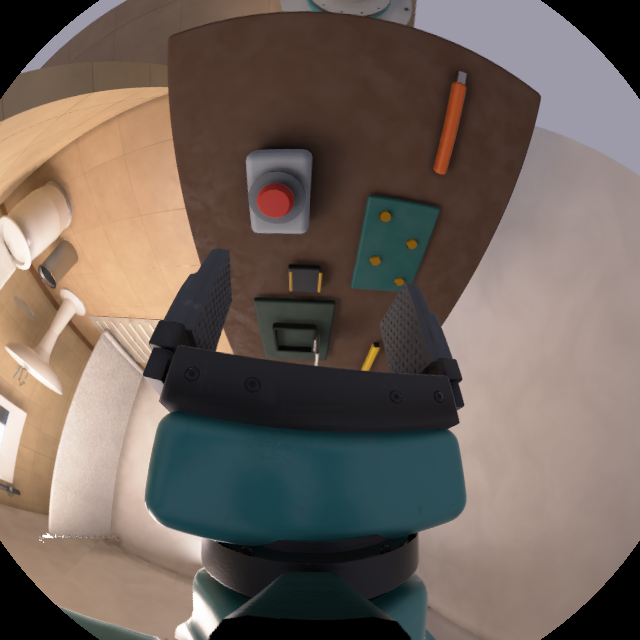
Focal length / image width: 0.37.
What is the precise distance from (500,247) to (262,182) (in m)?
1.435

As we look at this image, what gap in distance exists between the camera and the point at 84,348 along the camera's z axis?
2128 mm

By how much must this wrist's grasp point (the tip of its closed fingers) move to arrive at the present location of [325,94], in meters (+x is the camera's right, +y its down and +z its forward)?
(0.010, -0.284, 0.079)

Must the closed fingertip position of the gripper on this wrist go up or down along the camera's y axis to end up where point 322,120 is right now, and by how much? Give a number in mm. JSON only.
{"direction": "up", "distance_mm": 258}

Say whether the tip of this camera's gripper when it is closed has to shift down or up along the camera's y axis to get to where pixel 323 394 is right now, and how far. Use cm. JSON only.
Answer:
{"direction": "down", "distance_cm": 3.8}

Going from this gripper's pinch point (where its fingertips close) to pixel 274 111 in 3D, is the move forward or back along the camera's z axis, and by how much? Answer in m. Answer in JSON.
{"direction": "forward", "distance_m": 0.097}

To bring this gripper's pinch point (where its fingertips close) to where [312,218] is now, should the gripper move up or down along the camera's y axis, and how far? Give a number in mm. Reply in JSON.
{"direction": "up", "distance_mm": 152}

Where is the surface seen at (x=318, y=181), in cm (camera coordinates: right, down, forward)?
(-0.2, -21.1, 31.5)

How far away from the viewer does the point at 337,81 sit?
19.4 centimetres

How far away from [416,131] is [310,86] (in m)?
0.162

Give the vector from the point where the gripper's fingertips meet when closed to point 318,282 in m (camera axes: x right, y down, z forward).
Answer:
(0.000, -0.056, 0.318)

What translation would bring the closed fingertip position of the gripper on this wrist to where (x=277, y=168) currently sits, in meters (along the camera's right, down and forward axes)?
(-0.053, -0.182, 0.130)

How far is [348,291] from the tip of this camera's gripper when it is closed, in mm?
369

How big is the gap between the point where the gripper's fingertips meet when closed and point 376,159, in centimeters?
28.3

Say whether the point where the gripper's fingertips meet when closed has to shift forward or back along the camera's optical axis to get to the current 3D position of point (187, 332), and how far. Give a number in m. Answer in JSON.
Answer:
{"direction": "back", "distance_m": 0.055}

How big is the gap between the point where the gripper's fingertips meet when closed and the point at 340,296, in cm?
37.7

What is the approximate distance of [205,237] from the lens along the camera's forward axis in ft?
1.253

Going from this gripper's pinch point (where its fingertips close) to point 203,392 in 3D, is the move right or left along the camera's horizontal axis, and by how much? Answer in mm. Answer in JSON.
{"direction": "left", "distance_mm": 28}

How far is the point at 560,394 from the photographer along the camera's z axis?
610mm

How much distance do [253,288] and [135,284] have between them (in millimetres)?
1707
